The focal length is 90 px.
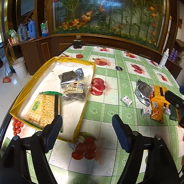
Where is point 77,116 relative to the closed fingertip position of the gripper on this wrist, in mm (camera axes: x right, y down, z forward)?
(-28, 27, 83)

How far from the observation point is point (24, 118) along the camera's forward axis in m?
0.183

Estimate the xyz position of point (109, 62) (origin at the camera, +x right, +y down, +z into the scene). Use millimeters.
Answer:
(95, -156, 431)

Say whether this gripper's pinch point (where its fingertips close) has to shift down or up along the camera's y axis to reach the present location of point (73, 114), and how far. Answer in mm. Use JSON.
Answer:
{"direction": "down", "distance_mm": 22}

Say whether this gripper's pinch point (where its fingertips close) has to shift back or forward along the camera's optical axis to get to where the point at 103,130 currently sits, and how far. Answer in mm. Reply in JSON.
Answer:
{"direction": "forward", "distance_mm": 64}

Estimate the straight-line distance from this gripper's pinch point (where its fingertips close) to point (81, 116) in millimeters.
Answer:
57

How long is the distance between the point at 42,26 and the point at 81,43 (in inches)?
41.99

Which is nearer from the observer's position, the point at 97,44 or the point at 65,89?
the point at 65,89

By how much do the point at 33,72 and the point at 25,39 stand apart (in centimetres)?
69.8

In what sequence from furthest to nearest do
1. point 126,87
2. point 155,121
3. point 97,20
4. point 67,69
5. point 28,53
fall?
point 28,53
point 97,20
point 67,69
point 126,87
point 155,121

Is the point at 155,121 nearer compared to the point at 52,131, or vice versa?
the point at 52,131

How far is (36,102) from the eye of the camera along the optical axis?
20.5 cm

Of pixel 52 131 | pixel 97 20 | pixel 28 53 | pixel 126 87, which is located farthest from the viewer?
pixel 28 53

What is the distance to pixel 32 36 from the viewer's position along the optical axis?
3.285 feet

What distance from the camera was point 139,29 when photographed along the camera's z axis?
0.928m

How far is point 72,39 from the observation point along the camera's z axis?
1098 millimetres

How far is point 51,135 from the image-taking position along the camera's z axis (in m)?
0.070

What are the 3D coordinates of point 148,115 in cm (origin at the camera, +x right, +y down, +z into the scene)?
(17.7, 7.1, 22.2)

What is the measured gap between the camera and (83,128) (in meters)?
0.194

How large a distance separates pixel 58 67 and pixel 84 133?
29.3cm

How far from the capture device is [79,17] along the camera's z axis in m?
0.887

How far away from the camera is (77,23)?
95.3 cm

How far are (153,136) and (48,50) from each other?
1.596 metres

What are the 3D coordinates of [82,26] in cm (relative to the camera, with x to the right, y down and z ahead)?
(-11.5, -95.5, 100.0)

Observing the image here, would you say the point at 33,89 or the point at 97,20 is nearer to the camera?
the point at 33,89

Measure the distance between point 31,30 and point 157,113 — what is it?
5.817 ft

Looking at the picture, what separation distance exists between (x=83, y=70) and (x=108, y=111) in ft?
0.663
